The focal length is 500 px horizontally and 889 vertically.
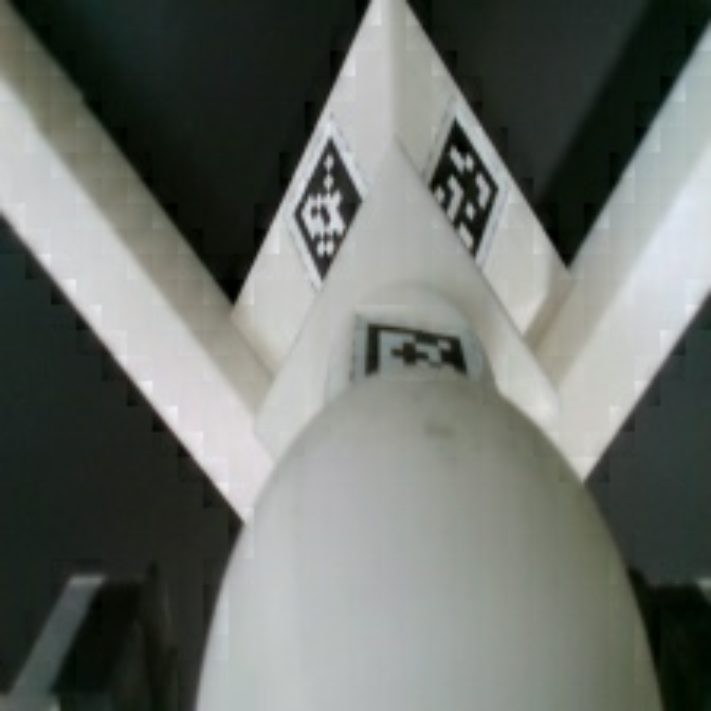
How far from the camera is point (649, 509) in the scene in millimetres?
203

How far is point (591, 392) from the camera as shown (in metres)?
0.161

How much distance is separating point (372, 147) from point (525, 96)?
0.182 ft

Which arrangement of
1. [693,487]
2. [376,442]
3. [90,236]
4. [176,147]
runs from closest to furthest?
1. [376,442]
2. [90,236]
3. [176,147]
4. [693,487]

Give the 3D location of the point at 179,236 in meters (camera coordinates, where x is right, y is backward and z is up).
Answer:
(-0.066, -0.183, 0.023)

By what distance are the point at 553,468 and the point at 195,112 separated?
152mm

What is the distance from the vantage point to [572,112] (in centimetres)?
17.3

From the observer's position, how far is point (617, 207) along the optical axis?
173mm

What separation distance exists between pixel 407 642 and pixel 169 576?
0.193m

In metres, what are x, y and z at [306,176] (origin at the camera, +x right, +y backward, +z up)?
(-0.019, -0.171, 0.033)

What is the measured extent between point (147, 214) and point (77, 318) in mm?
44

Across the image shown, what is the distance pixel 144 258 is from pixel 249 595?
121 mm

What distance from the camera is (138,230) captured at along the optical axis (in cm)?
16.5

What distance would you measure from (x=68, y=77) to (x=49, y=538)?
0.110 meters

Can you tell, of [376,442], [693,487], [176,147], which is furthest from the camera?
[693,487]

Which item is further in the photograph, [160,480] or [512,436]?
[160,480]

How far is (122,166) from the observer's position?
6.93 inches

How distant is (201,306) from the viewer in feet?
0.568

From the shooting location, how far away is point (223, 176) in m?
0.180

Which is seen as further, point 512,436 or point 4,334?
point 4,334

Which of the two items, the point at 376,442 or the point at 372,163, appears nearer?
the point at 376,442

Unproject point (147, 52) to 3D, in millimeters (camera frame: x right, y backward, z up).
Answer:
(-73, -172, 57)

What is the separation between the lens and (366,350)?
0.335ft
